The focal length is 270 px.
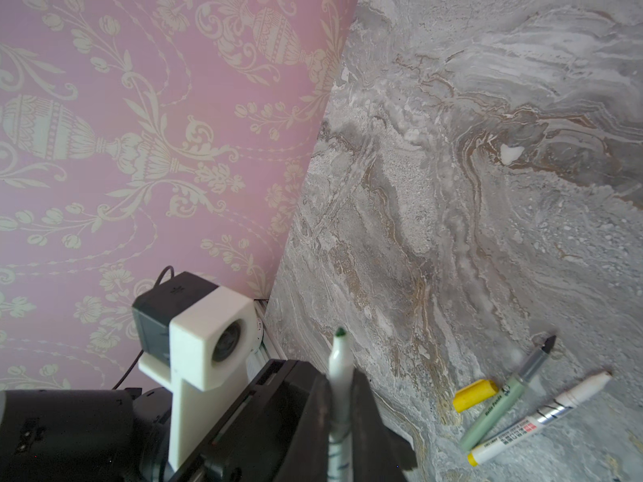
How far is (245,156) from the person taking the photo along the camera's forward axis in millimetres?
564

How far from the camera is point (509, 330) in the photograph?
223mm

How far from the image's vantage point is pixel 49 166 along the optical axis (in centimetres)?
43.6

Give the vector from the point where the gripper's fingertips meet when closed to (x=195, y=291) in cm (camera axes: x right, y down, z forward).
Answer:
(-6.2, -2.7, 3.2)

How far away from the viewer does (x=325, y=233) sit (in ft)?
1.548

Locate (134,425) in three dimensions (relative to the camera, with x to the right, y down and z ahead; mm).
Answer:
(-119, 110, 184)

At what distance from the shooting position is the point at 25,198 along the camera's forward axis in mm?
436

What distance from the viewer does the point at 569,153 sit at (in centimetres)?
20.5

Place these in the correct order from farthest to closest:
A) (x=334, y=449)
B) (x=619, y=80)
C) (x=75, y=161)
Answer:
1. (x=75, y=161)
2. (x=619, y=80)
3. (x=334, y=449)

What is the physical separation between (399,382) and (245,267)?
1.439 ft

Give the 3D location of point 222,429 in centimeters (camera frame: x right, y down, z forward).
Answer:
(-5.3, 9.5, 15.2)

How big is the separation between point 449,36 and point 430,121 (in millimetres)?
101

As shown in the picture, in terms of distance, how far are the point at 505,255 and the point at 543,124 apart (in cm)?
11.3

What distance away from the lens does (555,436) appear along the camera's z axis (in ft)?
0.623

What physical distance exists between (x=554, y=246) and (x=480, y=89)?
6.78 inches

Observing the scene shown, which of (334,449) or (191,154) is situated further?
(191,154)

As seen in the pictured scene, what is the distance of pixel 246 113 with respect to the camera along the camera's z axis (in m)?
0.539

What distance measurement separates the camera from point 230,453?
139 millimetres

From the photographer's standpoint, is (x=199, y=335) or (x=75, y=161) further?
(x=75, y=161)

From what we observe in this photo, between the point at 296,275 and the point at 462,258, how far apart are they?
0.327 m

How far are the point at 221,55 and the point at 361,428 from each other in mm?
581

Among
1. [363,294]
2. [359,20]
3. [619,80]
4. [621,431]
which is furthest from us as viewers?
[359,20]

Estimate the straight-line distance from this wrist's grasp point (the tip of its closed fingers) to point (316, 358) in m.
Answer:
0.368

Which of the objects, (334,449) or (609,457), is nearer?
(334,449)

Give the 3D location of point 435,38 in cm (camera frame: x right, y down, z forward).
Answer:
(14.9, -24.6, 33.7)

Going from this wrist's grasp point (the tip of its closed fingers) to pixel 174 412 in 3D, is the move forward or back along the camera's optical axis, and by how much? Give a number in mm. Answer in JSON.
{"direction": "forward", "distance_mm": 34}

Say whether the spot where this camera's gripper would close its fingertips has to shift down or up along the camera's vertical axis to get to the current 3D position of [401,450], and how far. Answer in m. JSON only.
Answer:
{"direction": "down", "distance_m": 0.050}
